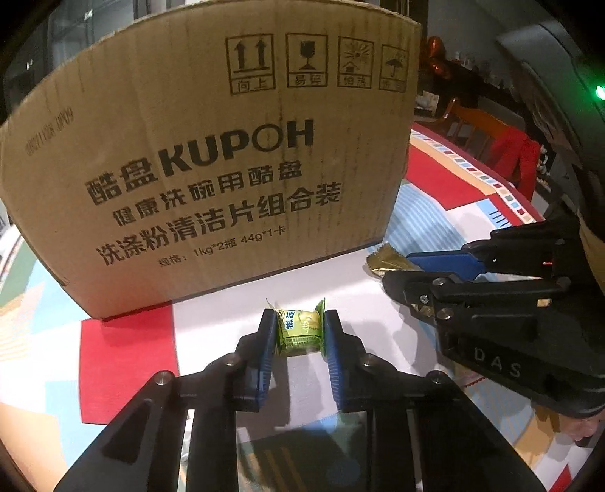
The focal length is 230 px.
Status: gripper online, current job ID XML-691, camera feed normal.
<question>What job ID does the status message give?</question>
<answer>The job ID is XML-691.</answer>
<question>Is the surface at (409,172) farther from the camera than the surface at (252,189)? Return JSON.</question>
<answer>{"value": true}</answer>
<question>What distance separates the cardboard box at (211,158) from the camera (cm)? Return JSON.</question>
<answer>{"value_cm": 8.2}</answer>
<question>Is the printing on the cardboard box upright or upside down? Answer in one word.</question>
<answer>Upright</answer>
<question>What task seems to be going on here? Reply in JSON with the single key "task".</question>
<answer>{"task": "gripping a small green wrapped item on the table"}</answer>
<question>Is distance camera to the green candy at (301,329) smaller than 20 cm? Return JSON.</question>
<answer>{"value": true}</answer>
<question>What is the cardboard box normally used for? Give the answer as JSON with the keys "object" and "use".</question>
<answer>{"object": "cardboard box", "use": "packing, storing and shipping goods"}</answer>
